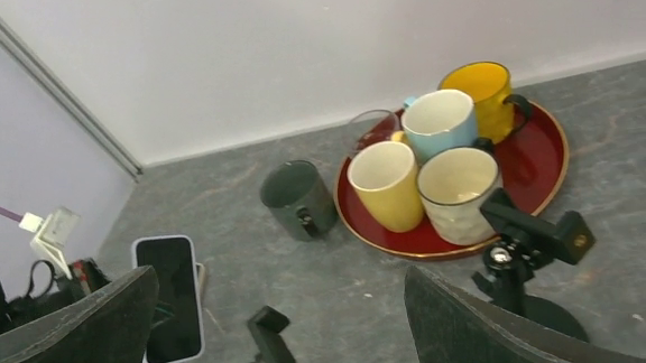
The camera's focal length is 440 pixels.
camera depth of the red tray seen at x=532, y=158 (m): 0.56
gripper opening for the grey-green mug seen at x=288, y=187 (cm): 8
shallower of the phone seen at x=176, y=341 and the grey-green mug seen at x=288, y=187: phone
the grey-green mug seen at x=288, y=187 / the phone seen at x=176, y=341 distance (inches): 11
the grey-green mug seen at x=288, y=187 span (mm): 117
